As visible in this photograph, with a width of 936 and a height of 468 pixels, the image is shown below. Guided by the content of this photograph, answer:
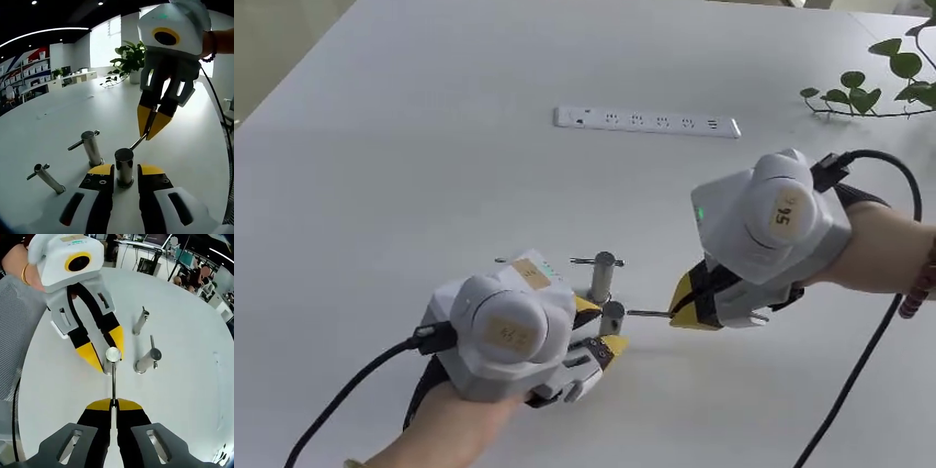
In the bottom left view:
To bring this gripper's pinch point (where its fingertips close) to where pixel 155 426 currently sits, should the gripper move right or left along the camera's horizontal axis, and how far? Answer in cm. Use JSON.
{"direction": "right", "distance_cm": 3.3}

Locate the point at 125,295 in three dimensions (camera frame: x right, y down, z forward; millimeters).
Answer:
(29, -170, 285)

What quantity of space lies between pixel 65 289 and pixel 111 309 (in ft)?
0.221

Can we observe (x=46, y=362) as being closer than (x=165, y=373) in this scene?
Yes

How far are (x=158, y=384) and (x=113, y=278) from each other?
0.388m

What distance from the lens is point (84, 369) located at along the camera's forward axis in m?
0.173

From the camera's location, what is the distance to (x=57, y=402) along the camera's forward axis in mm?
138

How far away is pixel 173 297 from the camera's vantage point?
13.84 inches

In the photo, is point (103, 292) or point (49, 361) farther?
point (49, 361)

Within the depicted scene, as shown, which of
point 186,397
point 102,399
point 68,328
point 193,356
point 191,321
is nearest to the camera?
point 68,328

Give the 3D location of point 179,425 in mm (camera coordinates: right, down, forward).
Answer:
(141, 158, 149)

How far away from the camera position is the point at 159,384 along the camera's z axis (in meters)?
0.183

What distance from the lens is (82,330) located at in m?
0.117

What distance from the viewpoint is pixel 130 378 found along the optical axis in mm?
180

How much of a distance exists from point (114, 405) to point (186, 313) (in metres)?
0.405

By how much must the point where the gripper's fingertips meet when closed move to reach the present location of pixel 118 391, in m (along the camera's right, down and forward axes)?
(0.010, 0.004, 0.042)

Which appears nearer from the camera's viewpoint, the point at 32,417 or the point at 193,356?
the point at 32,417

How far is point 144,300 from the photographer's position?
0.291 m

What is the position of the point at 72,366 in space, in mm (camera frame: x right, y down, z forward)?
(-79, 27, 171)

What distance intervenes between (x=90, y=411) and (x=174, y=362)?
207 mm

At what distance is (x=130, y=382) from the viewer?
0.177 meters

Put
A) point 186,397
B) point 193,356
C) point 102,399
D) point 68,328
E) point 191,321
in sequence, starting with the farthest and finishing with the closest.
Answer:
point 191,321, point 193,356, point 186,397, point 102,399, point 68,328

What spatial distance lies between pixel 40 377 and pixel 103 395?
0.124 metres

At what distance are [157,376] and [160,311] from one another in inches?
7.81

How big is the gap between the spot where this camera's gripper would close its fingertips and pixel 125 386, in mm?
53

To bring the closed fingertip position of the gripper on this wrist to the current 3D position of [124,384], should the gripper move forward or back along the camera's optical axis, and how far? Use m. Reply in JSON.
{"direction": "forward", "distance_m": 0.049}

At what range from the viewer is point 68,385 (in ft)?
0.509
